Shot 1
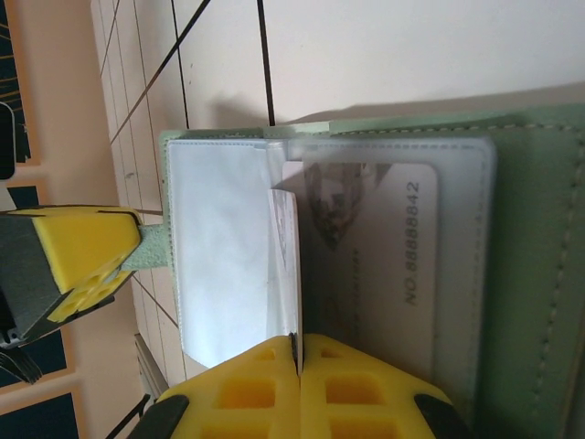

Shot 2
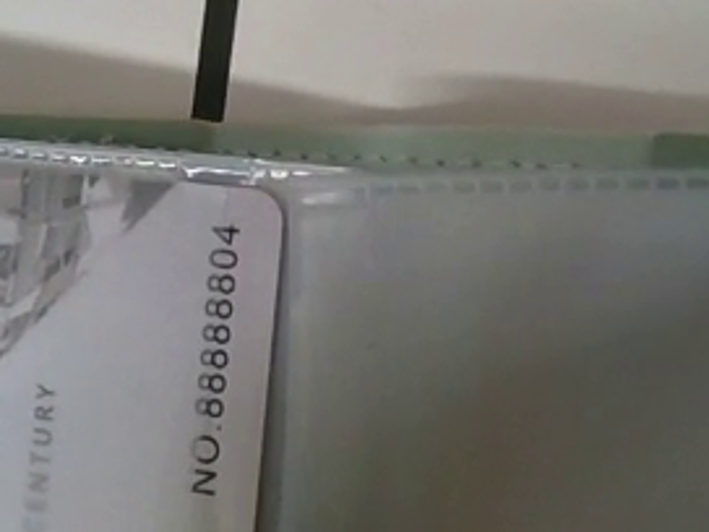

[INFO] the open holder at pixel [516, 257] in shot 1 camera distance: 61 millimetres.
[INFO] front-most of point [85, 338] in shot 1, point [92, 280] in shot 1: Point [92, 280] in shot 1.
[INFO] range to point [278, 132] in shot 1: 121 millimetres.
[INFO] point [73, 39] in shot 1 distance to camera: 574 millimetres.
